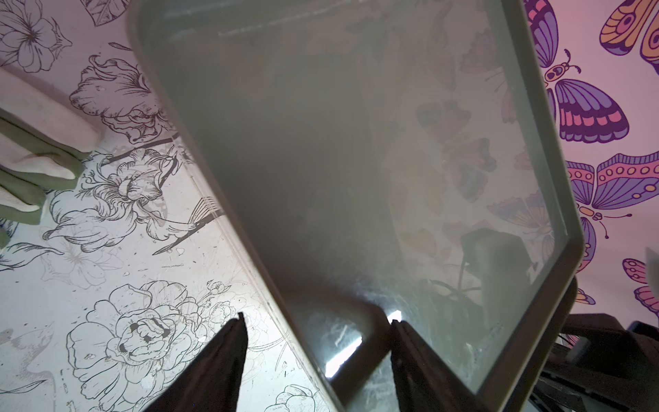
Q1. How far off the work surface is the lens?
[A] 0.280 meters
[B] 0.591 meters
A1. A

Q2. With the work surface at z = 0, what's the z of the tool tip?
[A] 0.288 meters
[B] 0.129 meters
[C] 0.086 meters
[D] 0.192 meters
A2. D

